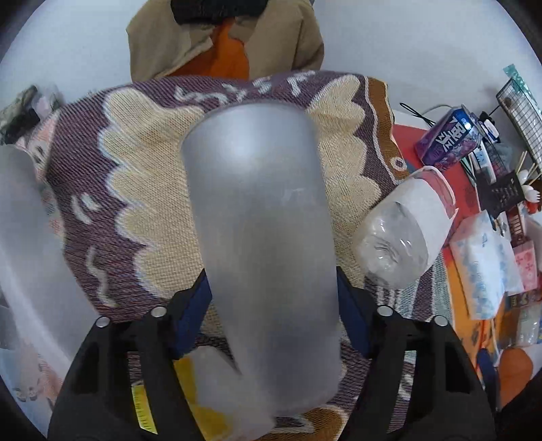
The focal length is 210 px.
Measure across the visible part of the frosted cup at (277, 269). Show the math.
Actual size ≈ 6.5 cm
Edge pixels: (205, 273), (336, 267)
Apparent size = √((336 - 205)² + (273 - 267)²) = 131 px
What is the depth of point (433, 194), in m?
0.125
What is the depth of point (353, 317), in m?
0.082
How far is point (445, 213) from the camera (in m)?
0.123
